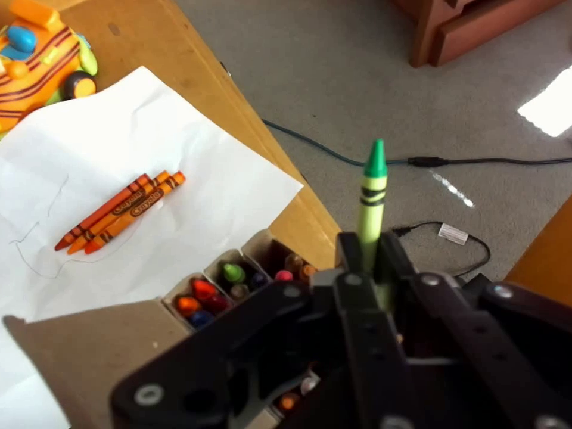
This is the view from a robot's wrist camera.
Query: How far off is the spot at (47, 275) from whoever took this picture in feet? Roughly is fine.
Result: ~1 ft
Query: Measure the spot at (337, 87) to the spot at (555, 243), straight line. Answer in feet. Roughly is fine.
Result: ~4 ft
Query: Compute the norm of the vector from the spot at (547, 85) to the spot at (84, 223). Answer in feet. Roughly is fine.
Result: ~4 ft
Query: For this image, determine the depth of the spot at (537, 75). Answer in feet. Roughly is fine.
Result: ~4 ft
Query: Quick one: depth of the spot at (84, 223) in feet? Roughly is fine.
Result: ~1 ft
